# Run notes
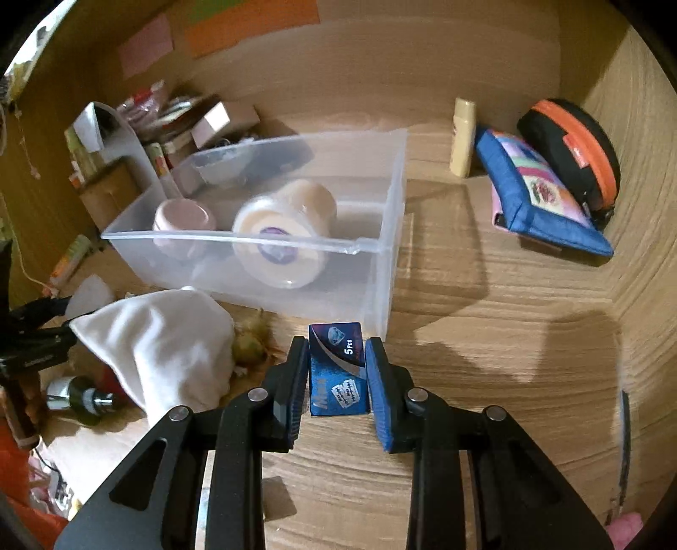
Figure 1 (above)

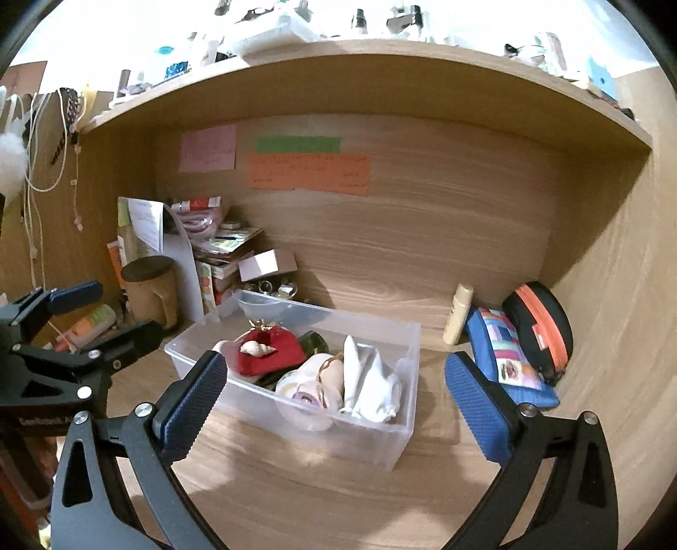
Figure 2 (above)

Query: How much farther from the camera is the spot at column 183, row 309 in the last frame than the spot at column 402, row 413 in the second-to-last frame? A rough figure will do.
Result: 13 in
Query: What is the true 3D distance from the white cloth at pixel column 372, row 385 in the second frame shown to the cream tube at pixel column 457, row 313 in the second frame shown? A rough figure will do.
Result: 8 in
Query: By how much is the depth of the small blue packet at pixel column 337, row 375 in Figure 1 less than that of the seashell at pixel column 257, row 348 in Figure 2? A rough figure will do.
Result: 7 in
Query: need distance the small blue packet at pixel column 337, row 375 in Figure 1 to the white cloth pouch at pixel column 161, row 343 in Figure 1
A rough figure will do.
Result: 4 in
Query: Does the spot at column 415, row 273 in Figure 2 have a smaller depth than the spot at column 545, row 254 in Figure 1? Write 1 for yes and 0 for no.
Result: 0
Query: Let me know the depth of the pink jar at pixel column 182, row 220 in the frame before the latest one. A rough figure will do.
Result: 8 in
